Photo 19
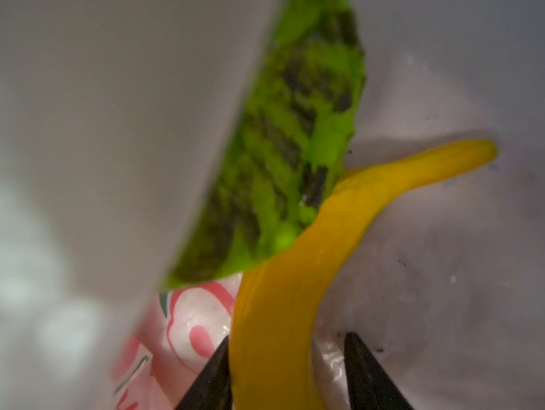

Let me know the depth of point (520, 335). Roughly 7.8 cm.
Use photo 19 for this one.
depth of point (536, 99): Roughly 6.5 cm.
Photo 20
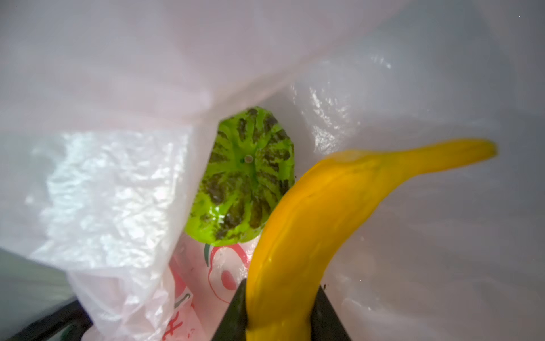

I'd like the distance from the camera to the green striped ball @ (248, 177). Roughly 9.4 cm.
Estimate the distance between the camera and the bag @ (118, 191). Roughly 5.9 cm.
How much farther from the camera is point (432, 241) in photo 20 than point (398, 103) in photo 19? 4.8 cm.
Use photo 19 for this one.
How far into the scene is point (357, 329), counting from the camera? Roughly 9.3 cm.
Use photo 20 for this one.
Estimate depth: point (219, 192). Roughly 8.4 cm.
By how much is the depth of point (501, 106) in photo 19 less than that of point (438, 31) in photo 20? 4.0 cm.
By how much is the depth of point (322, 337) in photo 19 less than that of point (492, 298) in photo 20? 2.3 cm.
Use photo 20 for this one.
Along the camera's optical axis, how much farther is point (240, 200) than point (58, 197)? Roughly 3.1 cm.
